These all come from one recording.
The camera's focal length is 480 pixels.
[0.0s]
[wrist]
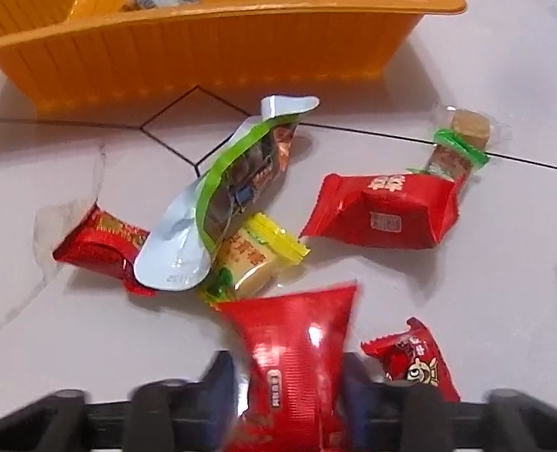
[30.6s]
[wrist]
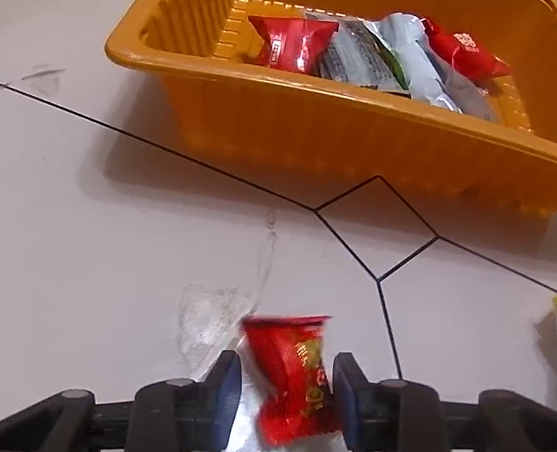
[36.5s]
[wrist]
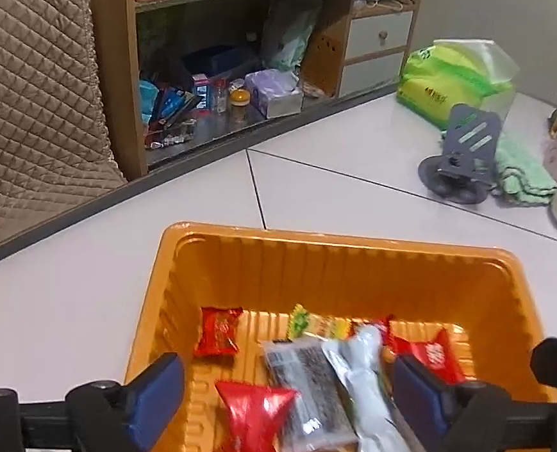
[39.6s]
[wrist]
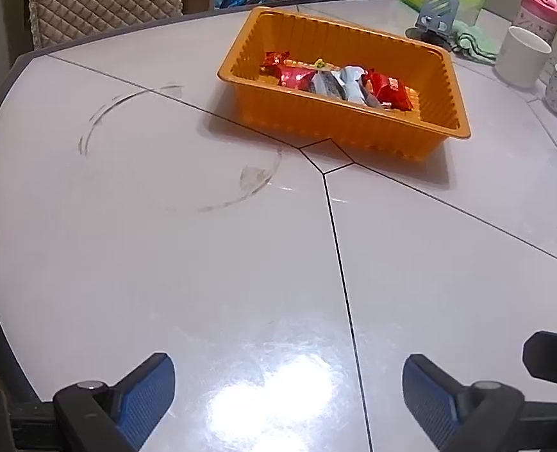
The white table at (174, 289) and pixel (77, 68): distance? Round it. 0.38 metres
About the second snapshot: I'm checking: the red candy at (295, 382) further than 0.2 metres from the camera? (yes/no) No
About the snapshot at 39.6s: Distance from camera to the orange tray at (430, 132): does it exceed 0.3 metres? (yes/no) Yes
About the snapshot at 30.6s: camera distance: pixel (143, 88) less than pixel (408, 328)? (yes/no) No
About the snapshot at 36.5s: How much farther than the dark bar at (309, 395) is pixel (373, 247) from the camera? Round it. Depth difference is 0.05 metres.
